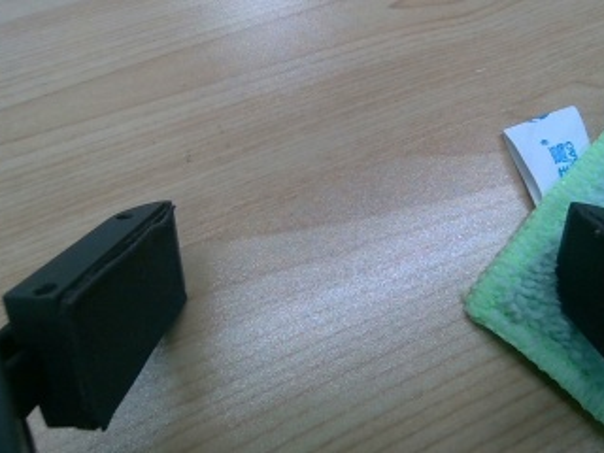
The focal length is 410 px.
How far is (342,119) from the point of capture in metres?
0.118

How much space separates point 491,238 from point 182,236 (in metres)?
0.079

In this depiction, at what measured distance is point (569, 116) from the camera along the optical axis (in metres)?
0.113

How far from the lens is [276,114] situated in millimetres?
121

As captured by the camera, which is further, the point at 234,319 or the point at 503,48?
the point at 503,48

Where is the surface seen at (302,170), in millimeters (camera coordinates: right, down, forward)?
(1, -15, 112)

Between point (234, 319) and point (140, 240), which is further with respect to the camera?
point (234, 319)

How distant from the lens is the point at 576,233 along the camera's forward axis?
0.076 m

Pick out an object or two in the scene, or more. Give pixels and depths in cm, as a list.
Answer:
- small white care tag [548, 150]: 10.8 cm

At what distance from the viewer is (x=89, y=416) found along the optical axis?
65 mm

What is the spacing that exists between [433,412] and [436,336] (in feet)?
0.053

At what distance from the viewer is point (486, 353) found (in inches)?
3.53

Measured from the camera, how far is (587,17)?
5.09 inches

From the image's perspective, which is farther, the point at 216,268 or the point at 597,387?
the point at 216,268

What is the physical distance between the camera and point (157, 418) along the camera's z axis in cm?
9.0

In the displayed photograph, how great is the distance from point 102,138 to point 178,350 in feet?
0.213

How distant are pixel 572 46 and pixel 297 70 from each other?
0.090 m

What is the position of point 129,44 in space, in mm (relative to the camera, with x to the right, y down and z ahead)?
(-54, -58, 136)
